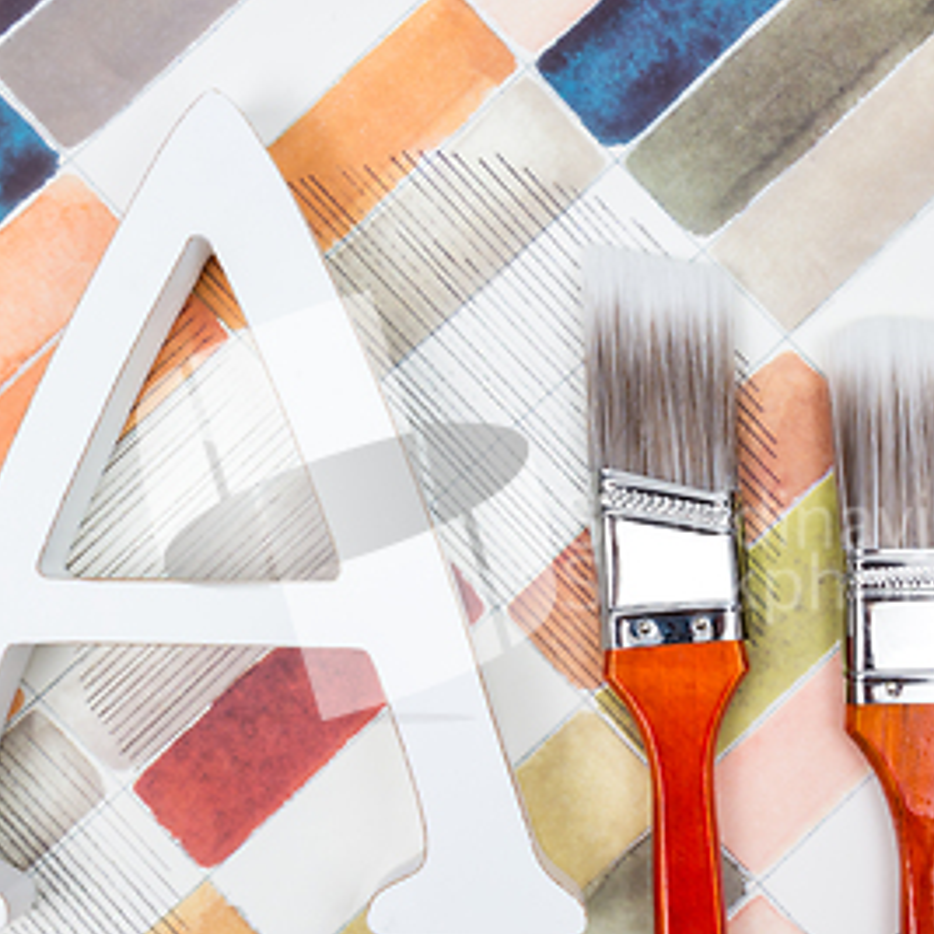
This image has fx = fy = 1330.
distance the point at column 194, row 781 and the white letter a at column 57, row 606
Around 61 mm.
Camera-to-white letter a range?
Around 328 mm.
What is the distance between the camera and the point at column 907, row 536?
Around 327 mm.
Depth to the point at column 463, row 99, please.
Around 353 mm.
What's the z-distance of the point at column 613, row 418 from the camera?
Around 329 mm.
In this picture, how far from the camera is the point at column 194, row 781?
Around 354 mm.
Could you tell me how far apart the point at column 613, row 418 and the point at column 463, row 99 really are?
Around 98 mm.
